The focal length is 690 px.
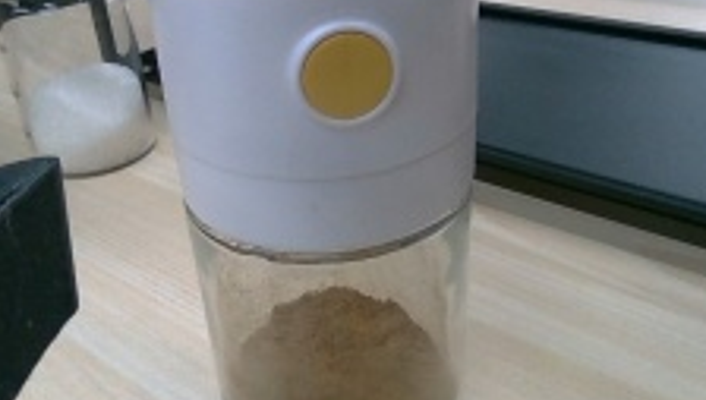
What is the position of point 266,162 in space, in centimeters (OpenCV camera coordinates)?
(-1.6, -0.7, 12.8)

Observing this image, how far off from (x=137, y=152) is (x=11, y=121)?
0.097 metres

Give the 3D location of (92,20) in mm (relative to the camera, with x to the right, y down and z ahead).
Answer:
(-123, -85, 313)

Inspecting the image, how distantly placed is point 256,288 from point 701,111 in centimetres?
29.3

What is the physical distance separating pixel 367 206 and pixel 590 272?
151 millimetres

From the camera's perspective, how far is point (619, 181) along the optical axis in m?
0.291

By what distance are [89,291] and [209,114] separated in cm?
15.9

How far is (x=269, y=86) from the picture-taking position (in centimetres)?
11.9

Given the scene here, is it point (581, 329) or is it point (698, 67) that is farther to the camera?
point (698, 67)

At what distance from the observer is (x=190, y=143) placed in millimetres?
135

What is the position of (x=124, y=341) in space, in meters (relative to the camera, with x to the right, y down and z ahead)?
(-0.078, 0.048, 0.236)

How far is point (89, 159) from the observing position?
13.24 inches

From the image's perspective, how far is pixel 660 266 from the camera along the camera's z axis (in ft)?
0.840

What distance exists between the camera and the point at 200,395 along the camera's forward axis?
0.216 m

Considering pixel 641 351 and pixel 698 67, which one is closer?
pixel 641 351

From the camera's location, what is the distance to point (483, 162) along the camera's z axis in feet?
1.045

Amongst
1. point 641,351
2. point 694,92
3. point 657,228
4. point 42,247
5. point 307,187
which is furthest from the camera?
point 694,92

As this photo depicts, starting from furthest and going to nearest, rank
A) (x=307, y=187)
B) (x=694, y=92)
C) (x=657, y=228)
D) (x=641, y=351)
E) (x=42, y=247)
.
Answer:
1. (x=694, y=92)
2. (x=657, y=228)
3. (x=641, y=351)
4. (x=307, y=187)
5. (x=42, y=247)

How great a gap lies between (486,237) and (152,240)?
0.446ft

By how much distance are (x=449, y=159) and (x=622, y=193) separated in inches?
6.85

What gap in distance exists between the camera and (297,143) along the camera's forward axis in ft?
0.408

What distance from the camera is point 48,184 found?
3.40 inches

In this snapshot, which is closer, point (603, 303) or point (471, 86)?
point (471, 86)
